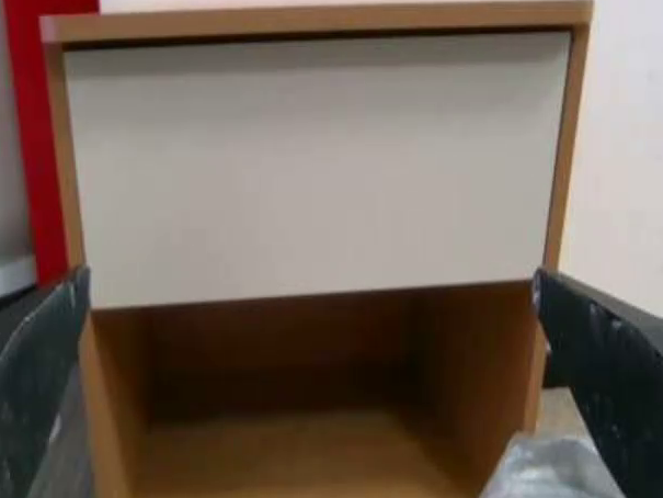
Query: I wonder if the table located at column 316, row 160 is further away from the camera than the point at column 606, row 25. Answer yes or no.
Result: No.
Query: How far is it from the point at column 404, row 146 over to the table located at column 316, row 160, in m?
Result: Roughly 0.066 meters.
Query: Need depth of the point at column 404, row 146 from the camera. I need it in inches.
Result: Roughly 16.0 inches.
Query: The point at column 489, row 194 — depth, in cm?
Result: Roughly 43.2 centimeters.
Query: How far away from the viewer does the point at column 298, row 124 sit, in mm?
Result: Roughly 385 millimeters.
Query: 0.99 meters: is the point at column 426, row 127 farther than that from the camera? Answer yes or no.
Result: No.
